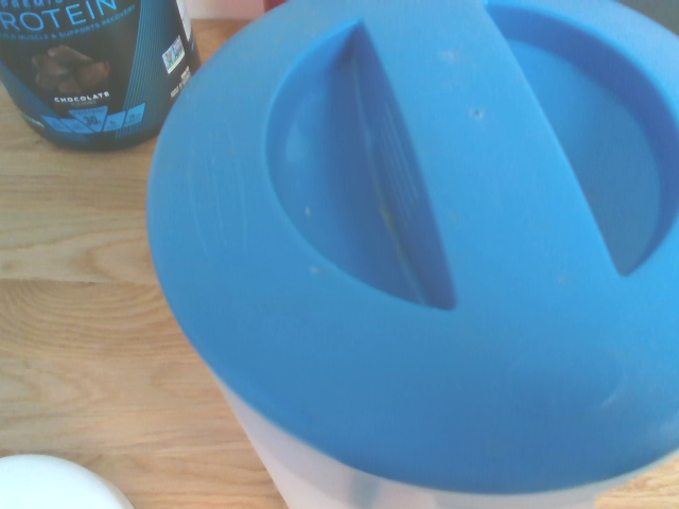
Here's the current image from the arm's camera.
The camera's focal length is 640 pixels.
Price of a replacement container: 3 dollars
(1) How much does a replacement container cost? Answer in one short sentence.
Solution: A replacement container costs 3 dollars.
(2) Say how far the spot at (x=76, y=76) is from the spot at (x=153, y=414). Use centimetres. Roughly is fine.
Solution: 20
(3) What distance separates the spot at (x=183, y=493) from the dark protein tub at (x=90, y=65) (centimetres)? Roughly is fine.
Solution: 24
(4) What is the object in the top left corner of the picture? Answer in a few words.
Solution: A tub of chocolate protein powder
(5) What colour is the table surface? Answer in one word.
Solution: Brown
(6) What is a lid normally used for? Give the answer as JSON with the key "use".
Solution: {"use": "covering and closing a container"}
